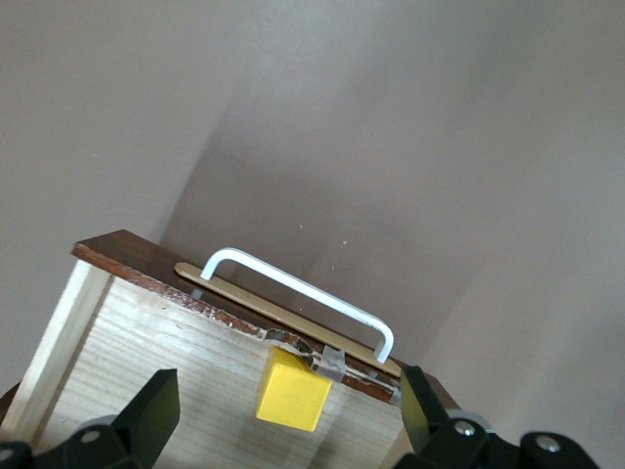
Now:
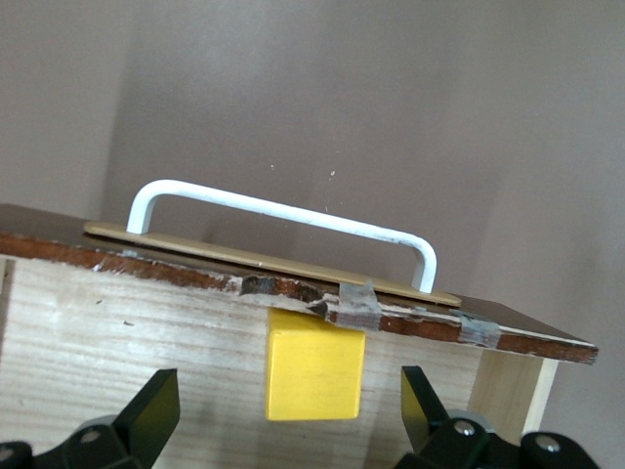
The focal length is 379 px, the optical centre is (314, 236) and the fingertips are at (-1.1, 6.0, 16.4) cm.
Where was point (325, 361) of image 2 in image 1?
[302, 391]
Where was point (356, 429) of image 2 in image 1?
[311, 438]
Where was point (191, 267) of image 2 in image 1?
[239, 318]
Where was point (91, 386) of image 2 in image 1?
[143, 361]
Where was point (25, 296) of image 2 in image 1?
[119, 292]
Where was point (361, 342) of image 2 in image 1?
[328, 385]
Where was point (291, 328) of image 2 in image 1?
[286, 364]
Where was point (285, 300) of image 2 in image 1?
[288, 345]
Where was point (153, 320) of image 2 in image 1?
[195, 329]
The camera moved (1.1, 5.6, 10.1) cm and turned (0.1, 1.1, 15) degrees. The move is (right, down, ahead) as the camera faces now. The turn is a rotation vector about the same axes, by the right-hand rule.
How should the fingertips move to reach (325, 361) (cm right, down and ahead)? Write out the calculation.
Match in image 1: (302, 391)
Lens distortion: small
Without the rotation = (302, 391) rotated by (-0.1, -1.1, -15) degrees = (335, 390)
Parallax in y = 390 − 361 = 29 px
Pixels from centre = 390 − 236 = 154 px
Depth = (focal length × move down − pixels from centre × move ahead) ÷ parallax = (379 × 5.6 − 154 × 10.1) ÷ 29 = (2122.4 − 1555.4) ÷ 29 = 567 ÷ 29 = 19.6 cm
Right of the camera = (x − centre x) × depth ÷ focal length = (325 − 314) × 19.6 ÷ 379 = 0.6 cm
Down from the camera = (y − centre y) × depth ÷ focal length = (361 − 236) × 19.6 ÷ 379 = 6.5 cm
From the fingertips = (right, down, depth) − fingertips = (0.6, 6.5, 19.6) − (-1.1, 6.0, 16.4) = (1.7, 0.5, 3.2) cm
Between the fingers? no
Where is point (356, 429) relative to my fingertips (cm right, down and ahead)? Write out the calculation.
Match in image 1: (311, 438)
Lens distortion: small
Without the rotation = (311, 438) rotated by (-0.1, -1.1, -15) degrees = (356, 433)
Parallax in y = 433 − 429 = 4 px, too small to triangulate
Estimated depth ≈ 25.4 cm
Right of the camera ≈ 2.8 cm
Down from the camera ≈ 13.1 cm
From the fingertips = (right, down, depth) − fingertips = (2.8, 13.1, 25.4) − (-1.1, 6.0, 16.4) = (3.9, 7.1, 9.0) cm
Between the fingers? no
